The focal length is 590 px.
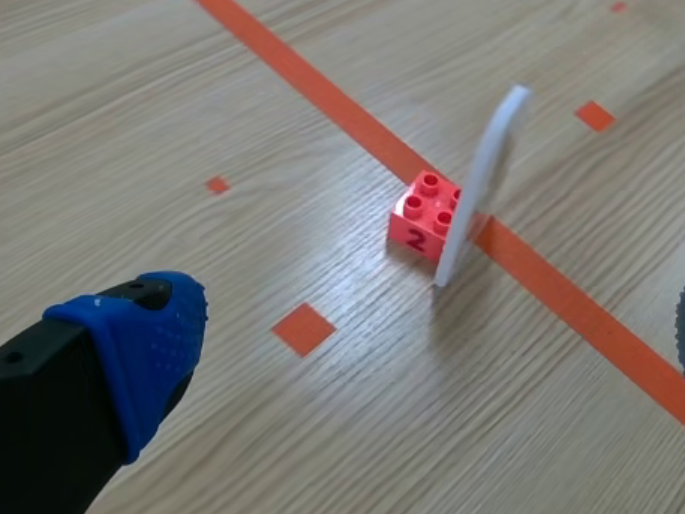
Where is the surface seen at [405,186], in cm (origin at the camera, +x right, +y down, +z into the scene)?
(3.3, -3.6, 30.2)

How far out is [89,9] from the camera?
0.369m

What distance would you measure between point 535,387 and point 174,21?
29.5 centimetres

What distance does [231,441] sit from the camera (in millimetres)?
232

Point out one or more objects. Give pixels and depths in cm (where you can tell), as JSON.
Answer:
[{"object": "small red brick", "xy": [424, 216], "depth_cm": 26.9}, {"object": "leaf card", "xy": [490, 180]}]

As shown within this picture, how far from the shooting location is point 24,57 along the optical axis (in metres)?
0.344

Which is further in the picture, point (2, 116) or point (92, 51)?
point (92, 51)

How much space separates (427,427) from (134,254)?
6.01 inches

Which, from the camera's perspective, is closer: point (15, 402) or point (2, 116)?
point (15, 402)

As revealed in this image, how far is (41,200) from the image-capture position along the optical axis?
0.292 m

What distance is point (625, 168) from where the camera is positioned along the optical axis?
31.4 centimetres

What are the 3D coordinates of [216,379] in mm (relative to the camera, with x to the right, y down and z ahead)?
(-51, 50, 245)

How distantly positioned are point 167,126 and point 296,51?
0.298 ft

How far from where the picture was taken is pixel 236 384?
244mm

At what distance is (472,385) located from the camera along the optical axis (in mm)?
245

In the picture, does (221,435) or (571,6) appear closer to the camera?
(221,435)

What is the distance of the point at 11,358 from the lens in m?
0.080

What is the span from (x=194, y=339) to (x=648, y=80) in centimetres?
35.2
